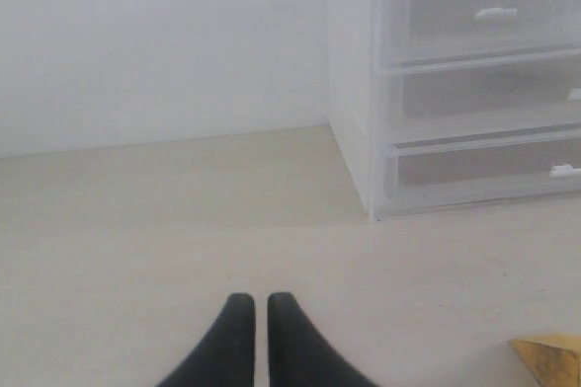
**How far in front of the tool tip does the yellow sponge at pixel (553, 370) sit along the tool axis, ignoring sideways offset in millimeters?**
137 mm

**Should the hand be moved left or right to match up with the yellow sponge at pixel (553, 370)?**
right

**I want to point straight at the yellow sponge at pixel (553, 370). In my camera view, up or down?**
down

